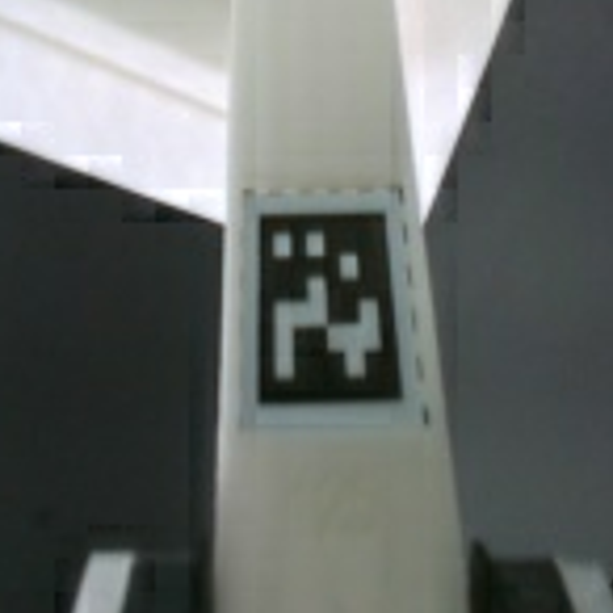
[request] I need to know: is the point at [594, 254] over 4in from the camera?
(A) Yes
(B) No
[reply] A
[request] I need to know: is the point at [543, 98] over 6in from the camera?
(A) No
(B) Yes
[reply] B
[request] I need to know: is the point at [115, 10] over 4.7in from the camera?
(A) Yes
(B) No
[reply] A
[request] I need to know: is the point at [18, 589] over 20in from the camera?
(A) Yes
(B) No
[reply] B
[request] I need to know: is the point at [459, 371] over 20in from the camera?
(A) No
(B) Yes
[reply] A
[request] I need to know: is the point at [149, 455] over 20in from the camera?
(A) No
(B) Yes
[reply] A
